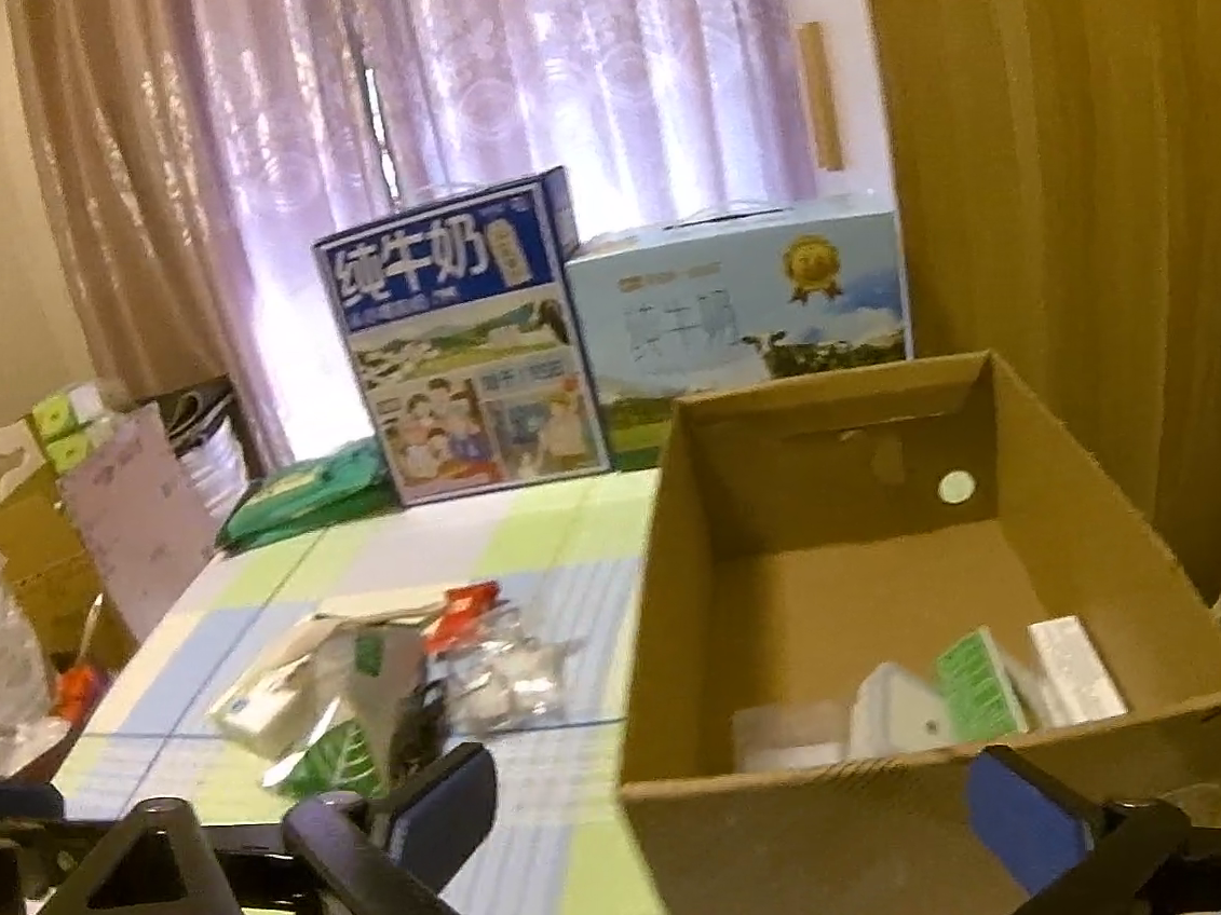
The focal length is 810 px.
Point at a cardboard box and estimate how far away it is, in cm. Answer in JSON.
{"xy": [744, 299], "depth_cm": 64.3}
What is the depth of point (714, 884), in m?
0.262
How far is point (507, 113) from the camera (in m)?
1.392
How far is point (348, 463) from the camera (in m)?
0.755
